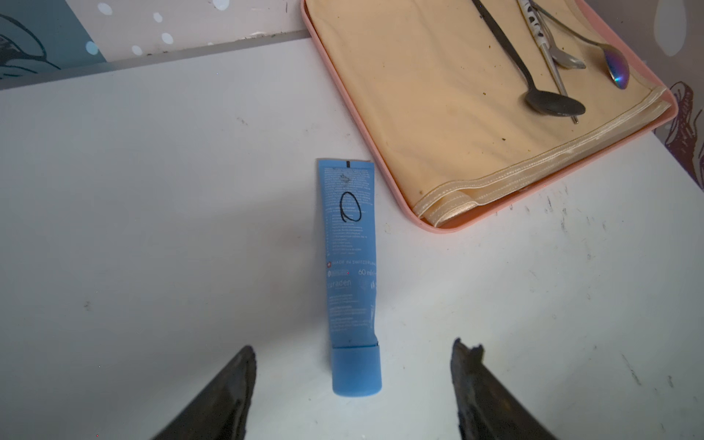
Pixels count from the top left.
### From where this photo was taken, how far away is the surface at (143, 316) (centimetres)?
14.8 centimetres

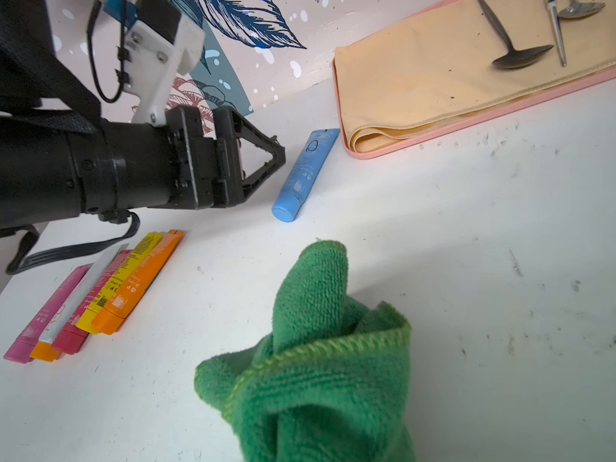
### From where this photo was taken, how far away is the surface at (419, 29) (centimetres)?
30.9 centimetres

